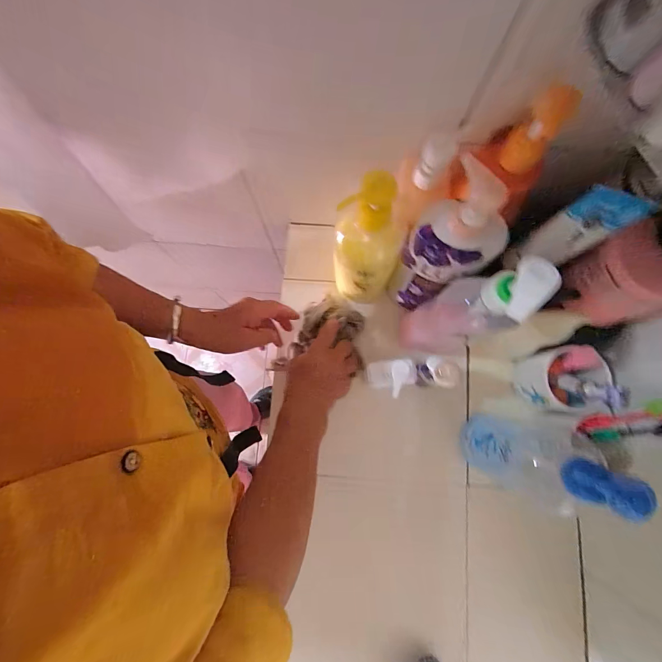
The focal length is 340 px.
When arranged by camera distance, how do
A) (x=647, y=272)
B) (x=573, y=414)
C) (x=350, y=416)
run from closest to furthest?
1. (x=647, y=272)
2. (x=573, y=414)
3. (x=350, y=416)

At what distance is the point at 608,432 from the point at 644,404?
0.048 m

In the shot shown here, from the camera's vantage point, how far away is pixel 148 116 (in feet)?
0.984

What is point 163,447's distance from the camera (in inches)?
9.47

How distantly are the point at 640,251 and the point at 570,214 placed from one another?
7.9 centimetres

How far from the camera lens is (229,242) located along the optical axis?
67.9 cm

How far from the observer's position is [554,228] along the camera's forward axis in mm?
344

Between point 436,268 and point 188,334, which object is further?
point 188,334

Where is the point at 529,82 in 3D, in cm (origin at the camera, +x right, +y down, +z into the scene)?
(16.1, -20.2, 27.3)

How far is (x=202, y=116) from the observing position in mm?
298

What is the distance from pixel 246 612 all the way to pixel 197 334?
0.288 metres

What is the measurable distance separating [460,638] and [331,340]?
0.501 meters

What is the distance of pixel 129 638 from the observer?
16.2 centimetres

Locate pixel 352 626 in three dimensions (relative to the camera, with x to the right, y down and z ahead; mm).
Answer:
(35, 478, 541)

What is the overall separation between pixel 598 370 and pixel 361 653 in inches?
21.00

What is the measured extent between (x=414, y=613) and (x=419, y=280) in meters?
0.541

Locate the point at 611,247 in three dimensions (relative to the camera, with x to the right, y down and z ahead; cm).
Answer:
(28.3, -8.5, 33.9)

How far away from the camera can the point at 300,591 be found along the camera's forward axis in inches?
23.03

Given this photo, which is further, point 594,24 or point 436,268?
point 436,268

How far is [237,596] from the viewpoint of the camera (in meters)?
0.244

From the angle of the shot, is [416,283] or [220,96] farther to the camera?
[416,283]

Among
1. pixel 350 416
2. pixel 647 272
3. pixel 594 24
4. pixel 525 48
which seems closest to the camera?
pixel 594 24

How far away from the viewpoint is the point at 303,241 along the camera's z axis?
60.3 cm
